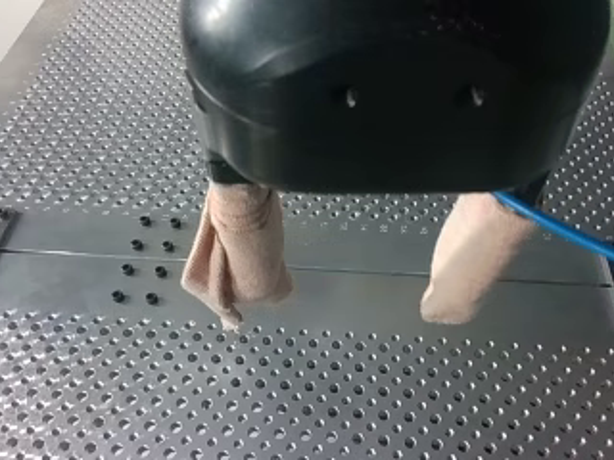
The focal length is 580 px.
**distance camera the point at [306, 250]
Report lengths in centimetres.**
55.9

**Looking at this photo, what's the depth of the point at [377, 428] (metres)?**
0.444

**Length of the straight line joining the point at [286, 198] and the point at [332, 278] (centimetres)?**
11.2

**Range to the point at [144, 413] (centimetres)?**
46.2

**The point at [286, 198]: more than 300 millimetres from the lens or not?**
Yes.

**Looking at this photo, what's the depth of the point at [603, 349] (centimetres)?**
48.3

